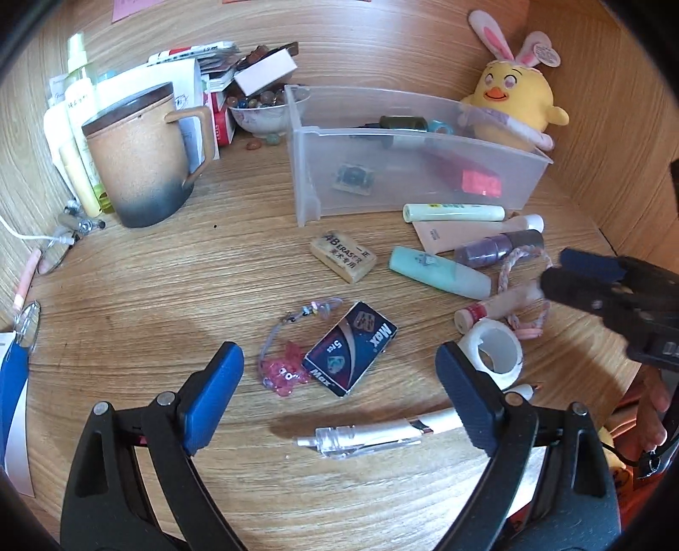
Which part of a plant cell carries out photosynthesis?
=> The chloroplast
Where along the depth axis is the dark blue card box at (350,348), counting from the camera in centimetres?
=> About 12.7 centimetres
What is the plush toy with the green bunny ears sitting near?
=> The plastic container, but its ears are pink and white.
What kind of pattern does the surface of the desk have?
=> Wood grain
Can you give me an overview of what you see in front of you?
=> I see a wooden desk with many small items spread over it, including a pen, an eraser, a roll of white tape and several tubes. Behind them are a translucent plastic container, a mug and a bowl of small round items. A plush toy sits at the back, and gripper jaws reach in from the bottom and the right.
